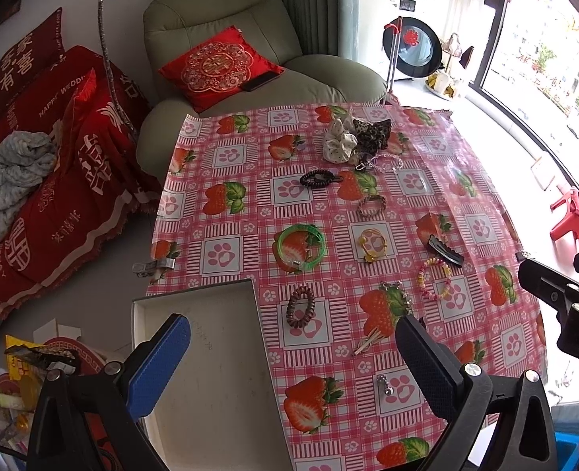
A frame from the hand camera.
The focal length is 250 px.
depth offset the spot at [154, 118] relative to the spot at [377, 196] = 334 mm.
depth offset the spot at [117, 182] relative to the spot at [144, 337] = 485 mm.
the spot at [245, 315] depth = 343 mm.
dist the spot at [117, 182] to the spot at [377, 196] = 952 mm.
